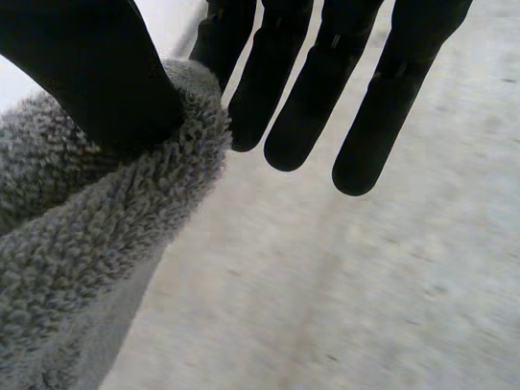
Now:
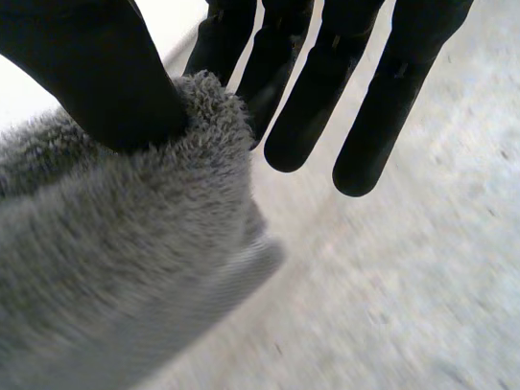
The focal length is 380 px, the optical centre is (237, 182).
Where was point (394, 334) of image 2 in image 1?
[456, 302]
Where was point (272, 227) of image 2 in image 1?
[288, 227]
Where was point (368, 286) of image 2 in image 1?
[409, 258]
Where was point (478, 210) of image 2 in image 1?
[501, 142]
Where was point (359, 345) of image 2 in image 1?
[419, 326]
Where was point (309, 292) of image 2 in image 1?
[346, 284]
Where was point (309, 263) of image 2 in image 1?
[337, 253]
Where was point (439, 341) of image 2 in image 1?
[511, 295]
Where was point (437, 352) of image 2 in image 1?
[512, 308]
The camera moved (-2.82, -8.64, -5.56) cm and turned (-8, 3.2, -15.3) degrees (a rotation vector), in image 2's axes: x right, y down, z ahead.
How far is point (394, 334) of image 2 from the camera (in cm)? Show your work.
Same point in image 1: (456, 302)
Lens distortion: small
Without the rotation = (456, 302) rotated by (8, -3.2, 15.3) degrees = (391, 290)
Parallax in y = 290 − 334 = -44 px
Pixels from centre = 290 − 182 = 108 px
Depth = (focal length × move down − pixels from centre × move ahead) ÷ parallax = (380 × (-8.64) − 108 × (-5.56)) ÷ (-44) = (-3283.2 − (-600.48)) ÷ (-44) = -2682.72 ÷ (-44) = 61.0 cm
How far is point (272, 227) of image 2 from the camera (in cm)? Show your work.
Same point in image 1: (288, 227)
Lens distortion: small
Without the rotation = (288, 227) rotated by (8, -3.2, 15.3) degrees = (260, 183)
Parallax in y = 183 − 227 = -44 px
Pixels from centre = 183 − 182 = 1 px
Depth = (focal length × move down − pixels from centre × move ahead) ÷ parallax = (380 × (-8.64) − 1 × (-5.56)) ÷ (-44) = (-3283.2 − (-5.56)) ÷ (-44) = -3277.64 ÷ (-44) = 74.5 cm
